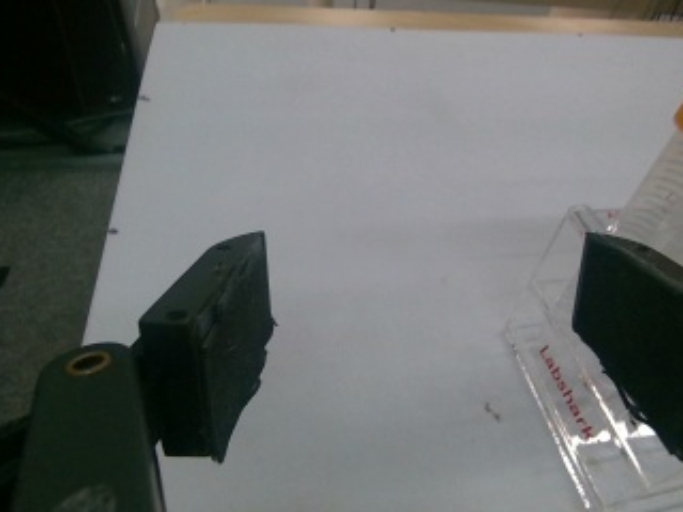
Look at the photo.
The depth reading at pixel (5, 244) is 42.4 inches.
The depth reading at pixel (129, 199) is 9.4 inches.
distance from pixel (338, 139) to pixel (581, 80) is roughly 9.4 inches
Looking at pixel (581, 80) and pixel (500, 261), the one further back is pixel (581, 80).
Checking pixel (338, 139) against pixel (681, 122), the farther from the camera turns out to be pixel (338, 139).
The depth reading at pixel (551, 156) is 11.7 inches.
